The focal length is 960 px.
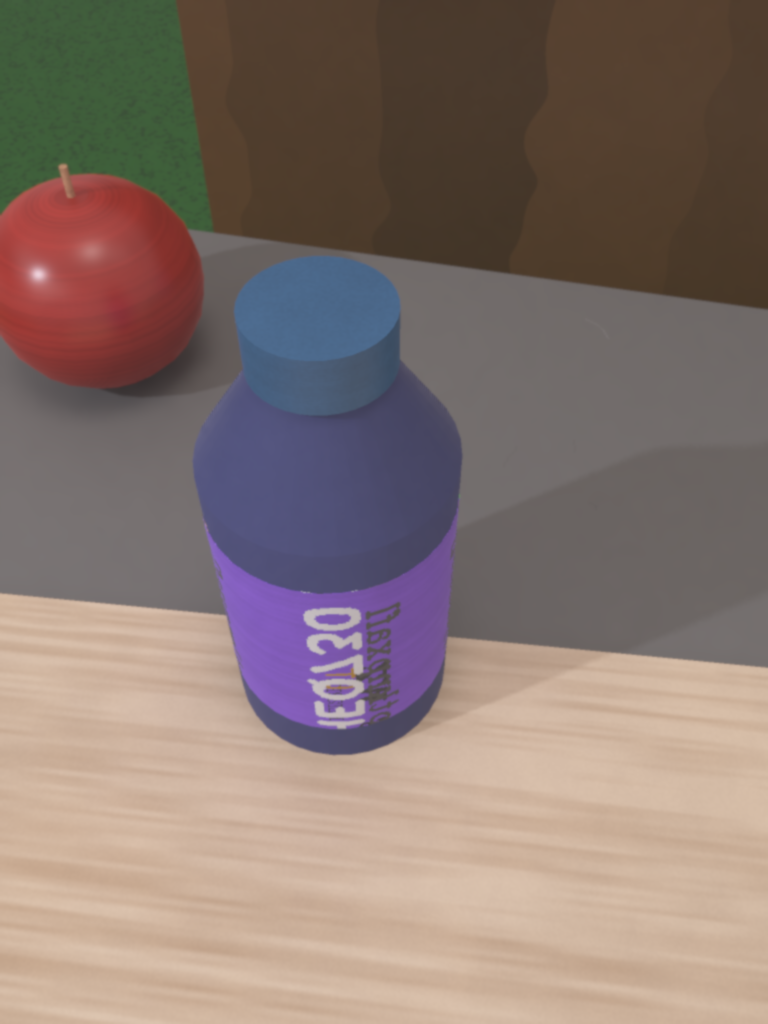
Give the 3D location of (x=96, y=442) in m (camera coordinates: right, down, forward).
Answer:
(-0.098, -0.024, 0.327)

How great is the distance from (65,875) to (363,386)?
14.5 centimetres

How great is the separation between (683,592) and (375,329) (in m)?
0.16

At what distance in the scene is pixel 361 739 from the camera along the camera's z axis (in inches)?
9.64

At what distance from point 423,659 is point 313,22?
441 millimetres

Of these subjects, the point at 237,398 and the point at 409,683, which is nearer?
the point at 237,398

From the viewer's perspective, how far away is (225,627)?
27.6 centimetres

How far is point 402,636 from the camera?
0.21 meters

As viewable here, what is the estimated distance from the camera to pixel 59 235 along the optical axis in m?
0.29

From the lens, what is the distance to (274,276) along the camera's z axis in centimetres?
17.9

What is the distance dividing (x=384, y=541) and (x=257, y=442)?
1.21 inches

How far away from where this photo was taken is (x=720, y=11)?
0.49m

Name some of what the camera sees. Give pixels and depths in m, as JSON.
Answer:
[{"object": "bottle", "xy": [331, 509], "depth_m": 0.182}]

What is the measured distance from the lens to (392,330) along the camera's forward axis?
17.0cm

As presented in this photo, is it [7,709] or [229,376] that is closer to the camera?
[7,709]

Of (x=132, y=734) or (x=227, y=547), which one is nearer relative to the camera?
(x=227, y=547)

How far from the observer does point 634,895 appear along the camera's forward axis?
22.7 centimetres

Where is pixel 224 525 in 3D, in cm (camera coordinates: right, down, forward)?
(-3.1, 0.3, 19.0)
